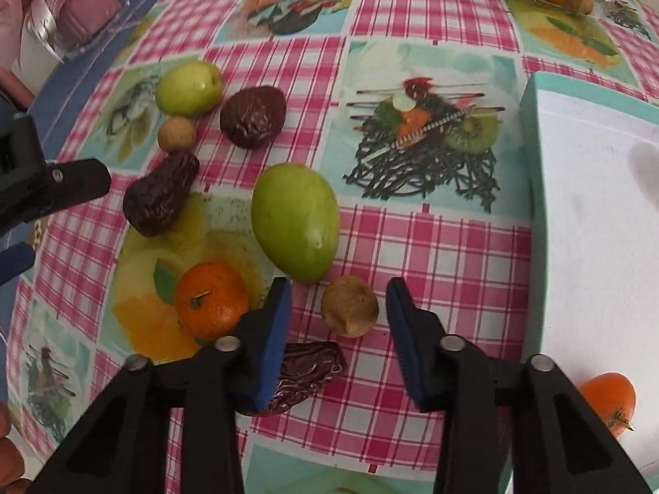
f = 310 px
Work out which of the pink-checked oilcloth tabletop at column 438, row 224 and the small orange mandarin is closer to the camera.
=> the small orange mandarin
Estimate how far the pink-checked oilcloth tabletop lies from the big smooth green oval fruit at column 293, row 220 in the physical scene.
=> 70 mm
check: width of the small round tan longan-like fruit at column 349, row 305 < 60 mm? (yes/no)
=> yes
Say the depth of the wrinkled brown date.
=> 110 mm
